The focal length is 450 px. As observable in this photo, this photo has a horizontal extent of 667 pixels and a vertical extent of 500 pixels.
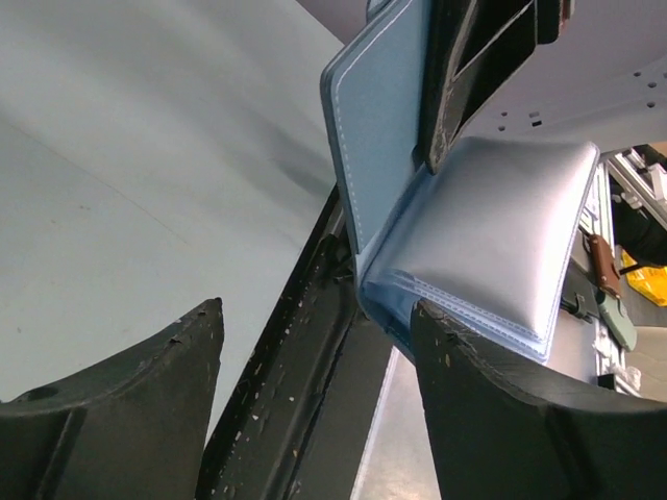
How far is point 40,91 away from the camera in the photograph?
375 millimetres

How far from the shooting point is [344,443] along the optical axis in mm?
408

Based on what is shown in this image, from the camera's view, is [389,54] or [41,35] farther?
[41,35]

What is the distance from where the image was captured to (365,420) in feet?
1.411

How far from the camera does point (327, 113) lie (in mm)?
114

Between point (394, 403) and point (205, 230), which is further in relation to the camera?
point (394, 403)

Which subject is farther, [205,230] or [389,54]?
[205,230]

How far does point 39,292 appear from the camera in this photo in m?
0.317

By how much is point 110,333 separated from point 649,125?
0.466m

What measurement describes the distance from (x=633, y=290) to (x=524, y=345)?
348.3 centimetres

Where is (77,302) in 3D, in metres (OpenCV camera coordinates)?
(-0.193, 0.040, 0.330)

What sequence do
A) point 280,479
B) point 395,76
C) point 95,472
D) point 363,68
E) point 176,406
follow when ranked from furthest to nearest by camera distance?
point 280,479 > point 395,76 > point 363,68 > point 176,406 > point 95,472

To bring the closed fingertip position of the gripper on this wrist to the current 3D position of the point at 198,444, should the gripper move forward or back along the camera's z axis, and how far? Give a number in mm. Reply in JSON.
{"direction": "back", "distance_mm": 31}

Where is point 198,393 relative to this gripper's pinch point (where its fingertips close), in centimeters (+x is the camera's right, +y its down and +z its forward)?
(-3.0, 1.9, -3.2)

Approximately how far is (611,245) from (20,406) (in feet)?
3.577

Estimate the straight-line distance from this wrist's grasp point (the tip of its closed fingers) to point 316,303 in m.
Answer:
0.307

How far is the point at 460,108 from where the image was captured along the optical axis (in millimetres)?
184

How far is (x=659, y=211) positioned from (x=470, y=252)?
132.9 centimetres

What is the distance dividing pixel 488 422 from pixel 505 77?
16.0cm

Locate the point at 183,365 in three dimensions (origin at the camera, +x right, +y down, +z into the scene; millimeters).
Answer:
(-35, 27, 105)

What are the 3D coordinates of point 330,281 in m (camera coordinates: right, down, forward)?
(-0.003, 0.033, 0.475)

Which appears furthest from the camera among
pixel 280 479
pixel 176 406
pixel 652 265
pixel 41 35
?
pixel 652 265

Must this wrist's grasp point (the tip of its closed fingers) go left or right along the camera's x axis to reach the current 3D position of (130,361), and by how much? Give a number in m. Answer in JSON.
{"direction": "left", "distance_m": 0.036}

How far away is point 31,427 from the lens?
50 millimetres

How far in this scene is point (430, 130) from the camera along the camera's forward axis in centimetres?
16.9

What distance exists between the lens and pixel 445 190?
6.96 inches

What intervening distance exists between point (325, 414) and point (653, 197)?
1.176 meters
